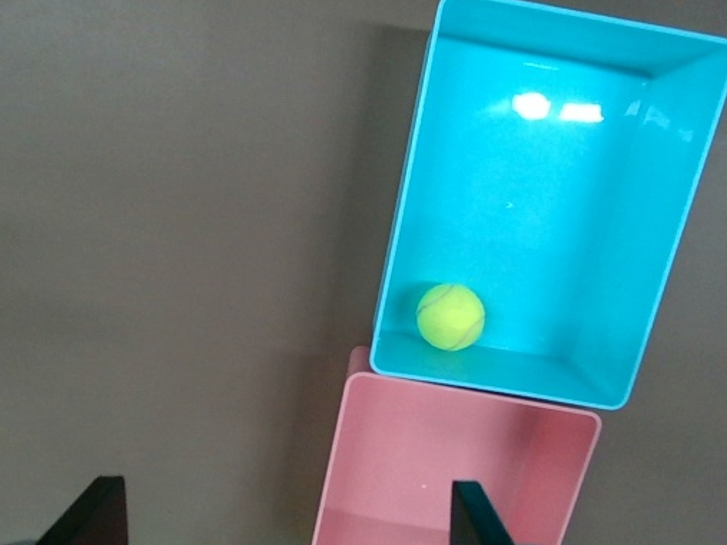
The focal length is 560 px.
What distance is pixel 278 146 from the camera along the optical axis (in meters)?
0.548

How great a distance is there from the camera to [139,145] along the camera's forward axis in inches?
21.24

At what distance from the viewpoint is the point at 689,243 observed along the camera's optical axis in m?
0.591

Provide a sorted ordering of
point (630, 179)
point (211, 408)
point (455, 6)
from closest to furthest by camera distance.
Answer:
point (455, 6), point (630, 179), point (211, 408)

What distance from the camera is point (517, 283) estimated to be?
59.2 centimetres

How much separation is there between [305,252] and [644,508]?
49.8 centimetres

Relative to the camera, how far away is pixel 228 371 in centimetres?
59.4

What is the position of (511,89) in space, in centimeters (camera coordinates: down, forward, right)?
(-17.7, 55.0, 14.2)

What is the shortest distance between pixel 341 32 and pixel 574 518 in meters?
0.598

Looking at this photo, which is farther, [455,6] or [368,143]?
[368,143]

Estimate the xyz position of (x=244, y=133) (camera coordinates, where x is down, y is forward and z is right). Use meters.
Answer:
(-0.137, 0.544, -0.118)

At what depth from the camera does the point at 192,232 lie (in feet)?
1.839

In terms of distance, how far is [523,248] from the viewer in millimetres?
584

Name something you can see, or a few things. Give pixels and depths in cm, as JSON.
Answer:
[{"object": "blue bin", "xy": [679, 216], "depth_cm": 48.6}]

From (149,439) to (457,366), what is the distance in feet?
1.158

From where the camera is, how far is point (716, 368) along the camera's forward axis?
62.2 centimetres

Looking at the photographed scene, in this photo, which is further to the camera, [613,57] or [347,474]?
[347,474]

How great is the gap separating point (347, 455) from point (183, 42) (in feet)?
1.524
